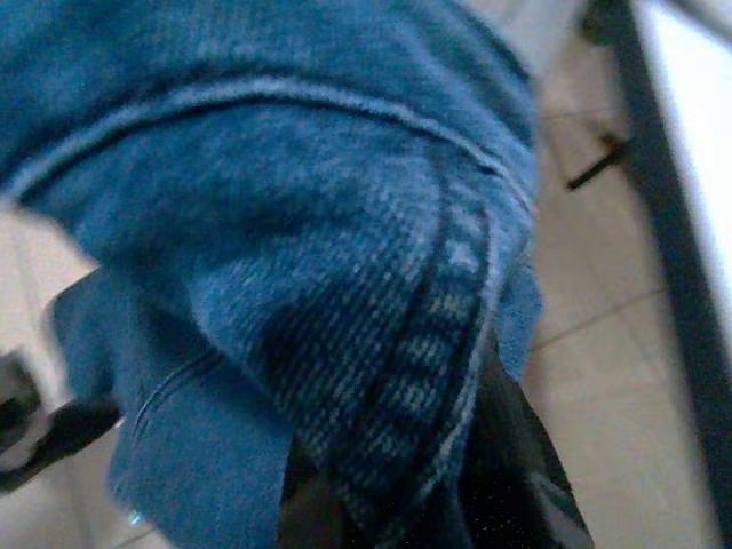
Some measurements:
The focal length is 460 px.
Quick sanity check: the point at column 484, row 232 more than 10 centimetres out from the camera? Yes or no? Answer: No
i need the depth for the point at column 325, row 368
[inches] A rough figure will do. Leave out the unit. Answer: 2
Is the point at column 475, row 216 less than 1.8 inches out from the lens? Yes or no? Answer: No
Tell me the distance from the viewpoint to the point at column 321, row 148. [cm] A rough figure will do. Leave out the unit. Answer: 6
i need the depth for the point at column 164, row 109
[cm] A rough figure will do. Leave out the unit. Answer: 6
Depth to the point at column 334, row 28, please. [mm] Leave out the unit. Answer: 63
